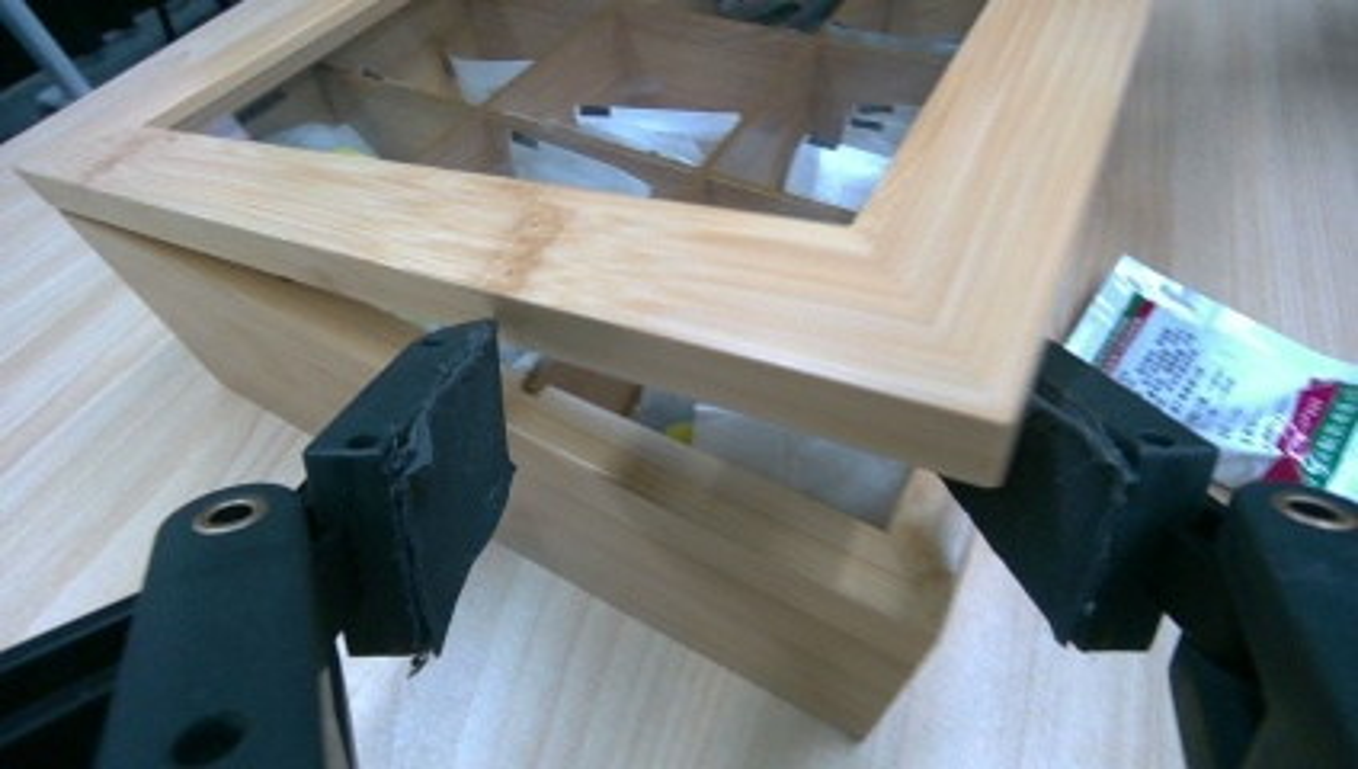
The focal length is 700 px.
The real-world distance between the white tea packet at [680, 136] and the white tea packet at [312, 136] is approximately 11 cm.
